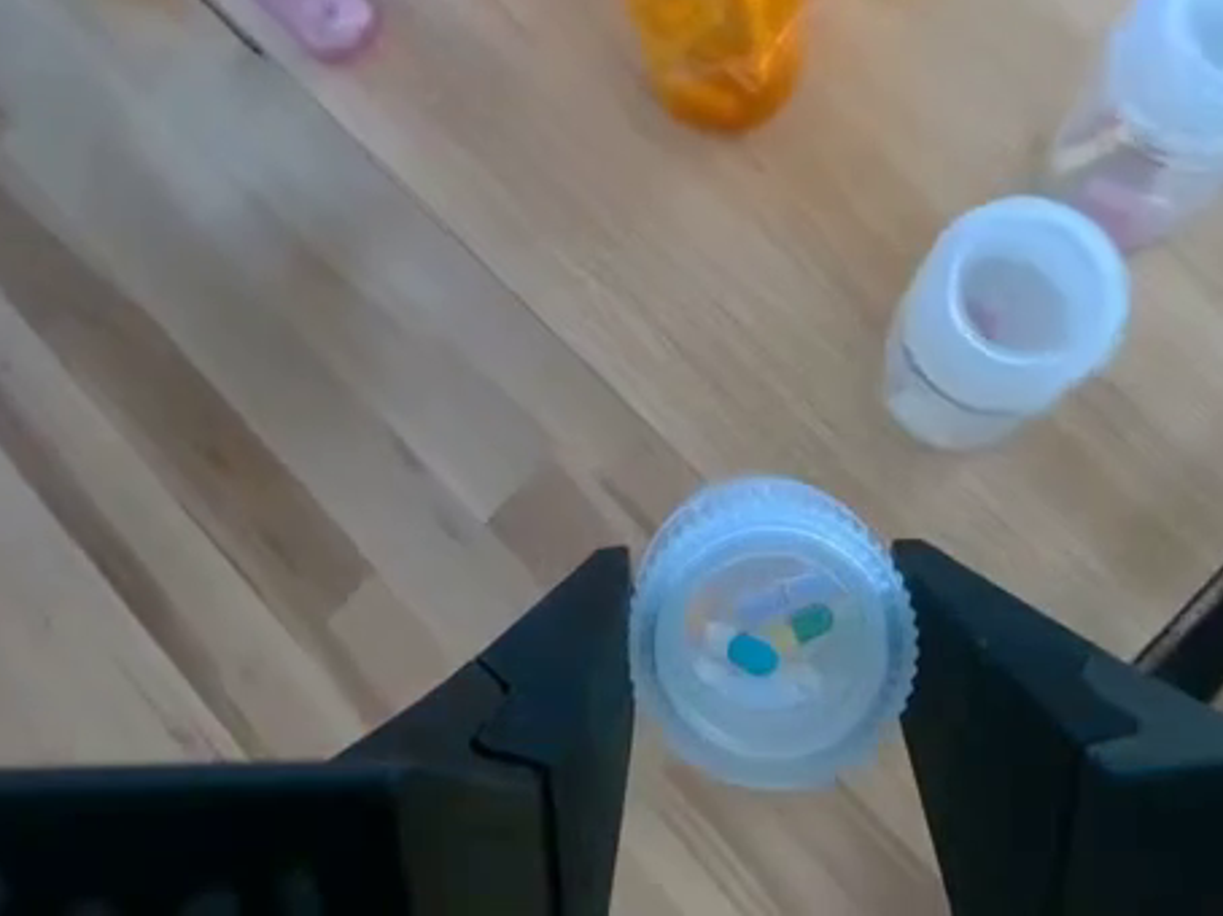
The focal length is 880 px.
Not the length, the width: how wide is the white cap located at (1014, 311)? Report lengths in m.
approx. 0.034 metres
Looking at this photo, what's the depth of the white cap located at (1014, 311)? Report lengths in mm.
approx. 141 millimetres
